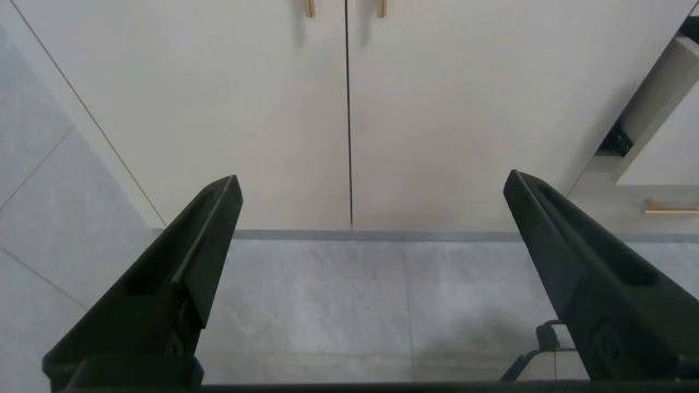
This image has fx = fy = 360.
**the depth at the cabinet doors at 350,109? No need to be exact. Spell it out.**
fifty-one centimetres

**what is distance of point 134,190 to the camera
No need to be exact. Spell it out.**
sixty-three centimetres

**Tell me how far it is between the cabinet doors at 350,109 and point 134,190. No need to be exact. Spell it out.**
forty-one centimetres

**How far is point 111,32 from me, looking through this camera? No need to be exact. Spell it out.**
forty-two centimetres

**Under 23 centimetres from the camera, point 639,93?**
no

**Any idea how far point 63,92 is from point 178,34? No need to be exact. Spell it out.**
twenty centimetres

